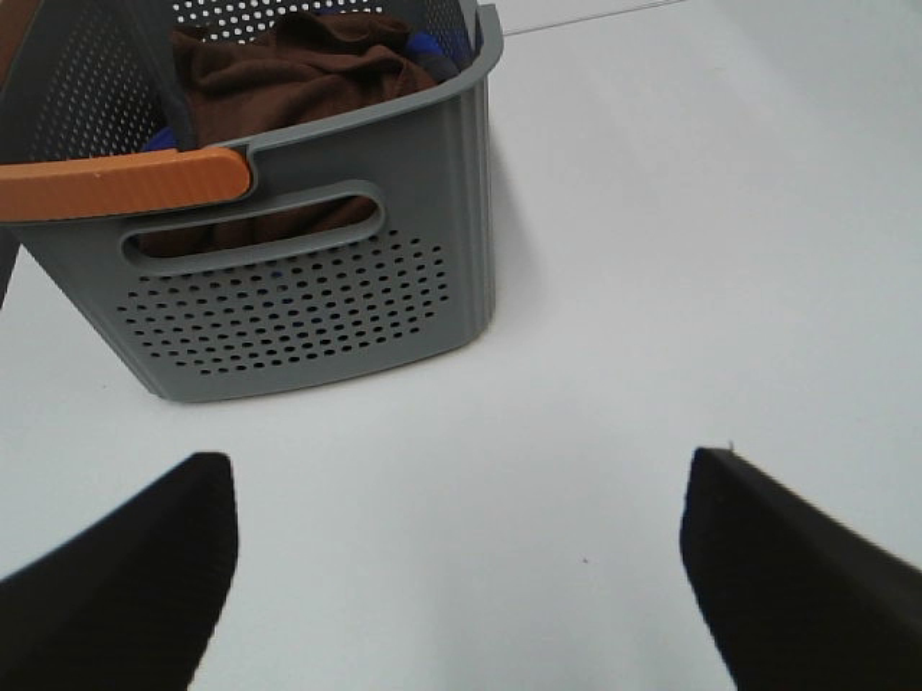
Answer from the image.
Question: Sideways adjustment for the orange handle located at column 117, row 179?
Answer: About 13.7cm left, I think.

Question: If the end effector should aim straight at the dark brown towel located at column 296, row 79, what in-plane move is needed?
Answer: 9.8cm left and 5.0cm up.

Question: in gripper-cam coordinates, is the orange handle located at column 117, row 179 an up move or a down move?
Answer: Up.

Question: How far away along the pointing direction is the grey perforated basket located at column 304, row 303 from the gripper fingertips?
Answer: 25.9cm.

Question: sideways offset the grey perforated basket located at column 304, row 303 vs gripper
Answer: Roughly 7.9cm left for the grey perforated basket located at column 304, row 303.

